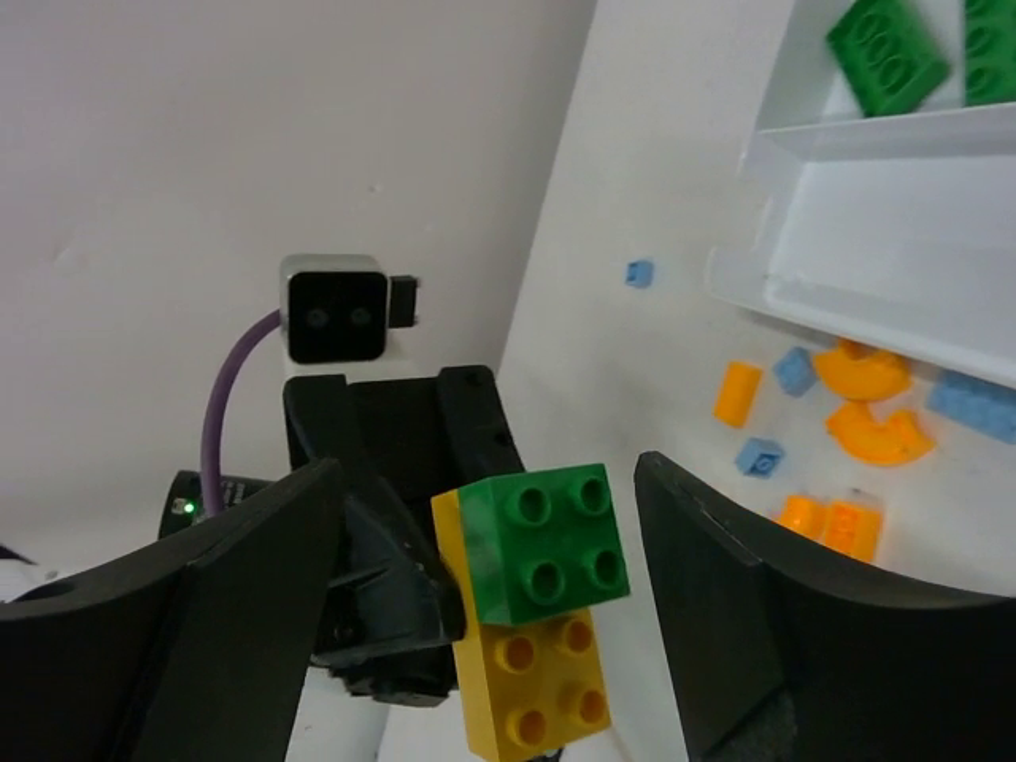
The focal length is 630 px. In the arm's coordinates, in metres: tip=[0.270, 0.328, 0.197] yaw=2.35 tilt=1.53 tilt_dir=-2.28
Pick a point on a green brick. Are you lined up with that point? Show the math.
Green brick: at (548, 538)
Spot straight below the gripper: (977, 556)
Offset right in the image: about 0.005 m (measured parallel to the ground, though from here the point appears left of the landing spot)
Offset up in the image: about -0.018 m (measured parallel to the ground, though from here the point appears above the landing spot)
Image right, in the arm's axes = (cos(yaw), sin(yaw)) = (cos(2.35), sin(2.35)) = (-0.703, 0.711)
Image up, in the arm's axes = (-sin(yaw), cos(yaw)) = (-0.711, -0.703)
Move = offset right * image right + offset up * image up = 0.005 * (-0.703, 0.711) + (-0.018) * (-0.711, -0.703) = (0.009, 0.016) m
New position = tip + move = (0.270, 0.328) + (0.009, 0.016) = (0.279, 0.344) m
Distance to move = sqrt(0.009^2 + 0.016^2) = 0.018 m
Lined up (within 0.02 m)? 0.018 < 0.02, so yes
